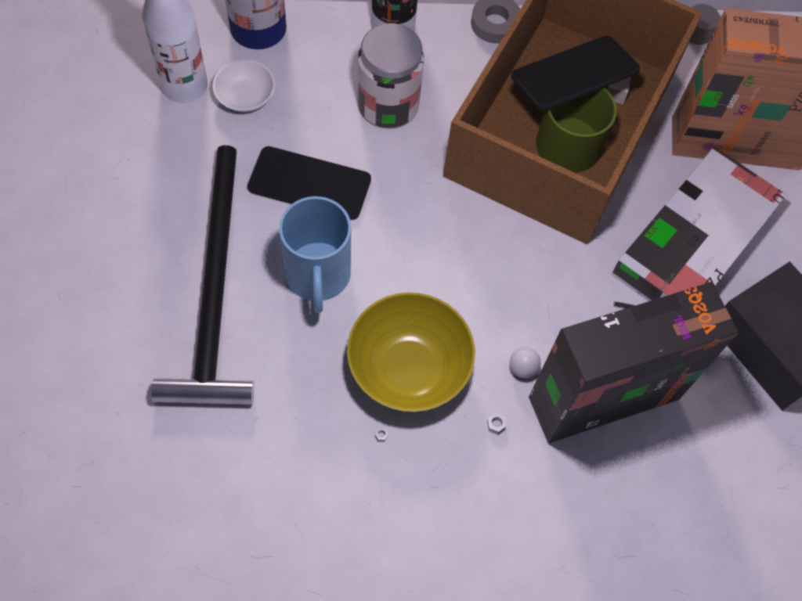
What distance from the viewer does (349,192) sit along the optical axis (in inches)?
49.93

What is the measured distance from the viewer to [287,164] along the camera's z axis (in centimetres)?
128.1

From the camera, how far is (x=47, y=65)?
133.7cm

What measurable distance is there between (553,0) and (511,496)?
0.667 metres

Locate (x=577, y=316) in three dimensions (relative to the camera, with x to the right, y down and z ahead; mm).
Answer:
(210, 19, 1220)

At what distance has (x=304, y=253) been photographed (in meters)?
1.235

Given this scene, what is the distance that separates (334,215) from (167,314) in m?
0.228

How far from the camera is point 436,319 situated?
1.185 m

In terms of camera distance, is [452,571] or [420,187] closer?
[452,571]

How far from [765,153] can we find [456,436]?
1.782ft

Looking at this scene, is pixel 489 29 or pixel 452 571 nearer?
pixel 452 571

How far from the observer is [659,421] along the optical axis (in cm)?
117.0

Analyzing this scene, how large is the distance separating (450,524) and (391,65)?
1.765 ft

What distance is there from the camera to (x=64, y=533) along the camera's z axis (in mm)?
1087

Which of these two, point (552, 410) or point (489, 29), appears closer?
point (552, 410)

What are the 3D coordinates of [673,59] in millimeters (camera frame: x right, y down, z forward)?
(329, -291, 1237)

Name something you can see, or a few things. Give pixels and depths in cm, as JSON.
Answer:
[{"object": "mug", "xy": [577, 120], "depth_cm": 133.0}, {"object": "ball", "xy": [525, 362], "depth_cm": 115.6}]

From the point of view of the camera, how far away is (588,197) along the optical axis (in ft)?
3.861
